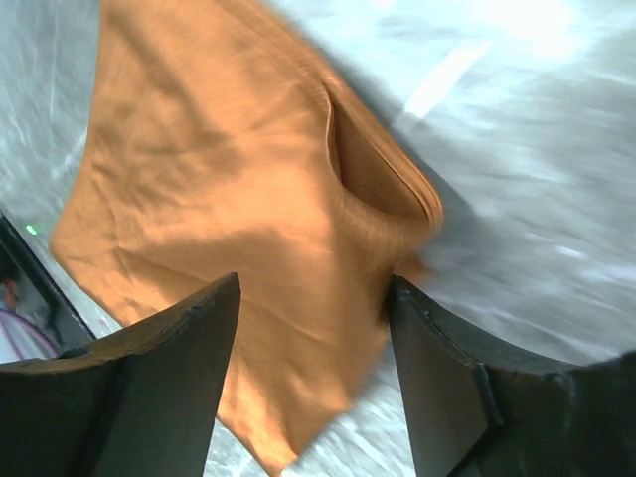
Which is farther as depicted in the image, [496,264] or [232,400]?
[232,400]

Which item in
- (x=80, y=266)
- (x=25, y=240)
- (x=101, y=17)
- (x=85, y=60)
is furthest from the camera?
(x=25, y=240)

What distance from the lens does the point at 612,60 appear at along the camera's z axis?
4.70 inches

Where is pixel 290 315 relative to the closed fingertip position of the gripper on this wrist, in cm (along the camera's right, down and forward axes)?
(-1.4, 2.5, 6.3)

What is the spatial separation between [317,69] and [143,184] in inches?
5.94

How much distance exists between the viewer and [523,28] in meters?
0.128

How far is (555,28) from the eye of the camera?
124mm

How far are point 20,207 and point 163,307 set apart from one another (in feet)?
0.730

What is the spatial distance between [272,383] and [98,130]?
0.667ft

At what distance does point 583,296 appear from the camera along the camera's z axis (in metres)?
0.144

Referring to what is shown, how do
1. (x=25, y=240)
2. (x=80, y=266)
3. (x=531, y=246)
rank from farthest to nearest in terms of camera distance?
(x=25, y=240) > (x=80, y=266) > (x=531, y=246)

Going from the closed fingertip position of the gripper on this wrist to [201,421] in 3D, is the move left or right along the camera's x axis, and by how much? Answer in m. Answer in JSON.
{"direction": "left", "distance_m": 0.030}

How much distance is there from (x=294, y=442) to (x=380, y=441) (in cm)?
5.6

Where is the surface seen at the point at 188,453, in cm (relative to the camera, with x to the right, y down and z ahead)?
(-3.5, 5.6, 9.9)

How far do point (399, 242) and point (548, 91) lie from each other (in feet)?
0.250

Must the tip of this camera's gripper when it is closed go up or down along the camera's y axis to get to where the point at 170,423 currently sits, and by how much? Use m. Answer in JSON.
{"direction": "down", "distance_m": 0.024}

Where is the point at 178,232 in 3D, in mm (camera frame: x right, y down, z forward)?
(-93, -3, 247)

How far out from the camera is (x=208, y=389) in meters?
0.114

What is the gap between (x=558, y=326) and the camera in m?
0.152

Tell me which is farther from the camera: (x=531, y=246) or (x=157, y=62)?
(x=157, y=62)

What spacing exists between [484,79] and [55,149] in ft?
1.054

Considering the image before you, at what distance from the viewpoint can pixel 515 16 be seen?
0.422ft

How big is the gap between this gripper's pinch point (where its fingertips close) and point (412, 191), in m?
0.056

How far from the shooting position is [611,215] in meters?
0.132

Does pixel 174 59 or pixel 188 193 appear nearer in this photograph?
pixel 174 59

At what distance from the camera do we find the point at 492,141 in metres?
0.144

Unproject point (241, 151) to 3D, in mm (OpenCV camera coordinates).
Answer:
(-44, -44, 205)
